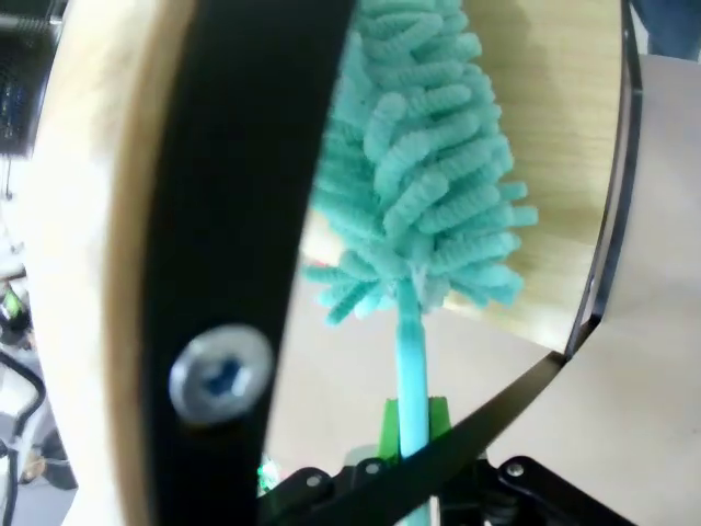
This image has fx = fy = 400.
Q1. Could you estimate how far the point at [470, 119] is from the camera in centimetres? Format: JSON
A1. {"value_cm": 11.2}

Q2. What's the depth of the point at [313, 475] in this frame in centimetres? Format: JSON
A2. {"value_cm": 9.6}

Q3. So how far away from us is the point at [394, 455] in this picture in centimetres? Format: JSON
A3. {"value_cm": 10.7}

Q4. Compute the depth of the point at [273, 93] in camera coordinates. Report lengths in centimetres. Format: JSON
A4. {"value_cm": 5.1}

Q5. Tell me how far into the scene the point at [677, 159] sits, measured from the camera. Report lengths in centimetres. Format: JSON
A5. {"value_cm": 20.1}

